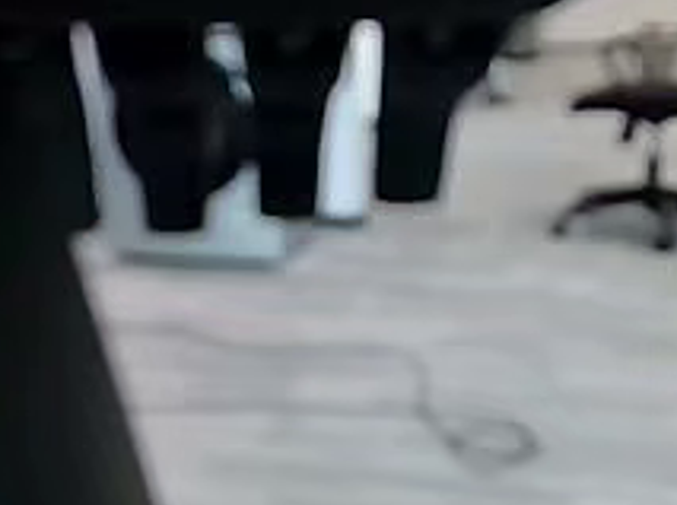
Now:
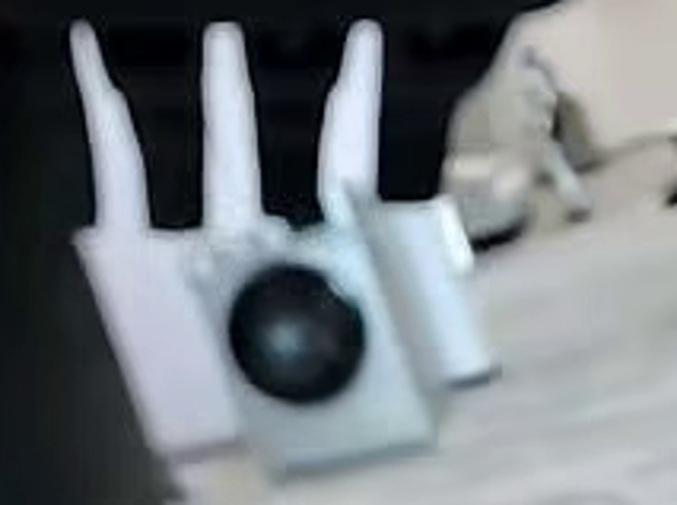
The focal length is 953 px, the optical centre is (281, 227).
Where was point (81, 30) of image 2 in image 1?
on the gripper
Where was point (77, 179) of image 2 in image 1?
on the gripper
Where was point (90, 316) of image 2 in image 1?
on the gripper
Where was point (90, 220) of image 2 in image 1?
on the gripper
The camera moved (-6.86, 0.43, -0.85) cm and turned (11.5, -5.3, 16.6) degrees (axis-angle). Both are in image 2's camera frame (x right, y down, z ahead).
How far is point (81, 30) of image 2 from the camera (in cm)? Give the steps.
Match in image 1: it moves with the camera, so can't triangulate
Estimated depth: about 8.4 cm
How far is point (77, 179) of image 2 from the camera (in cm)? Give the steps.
Match in image 1: it moves with the camera, so can't triangulate
Estimated depth: about 8.4 cm
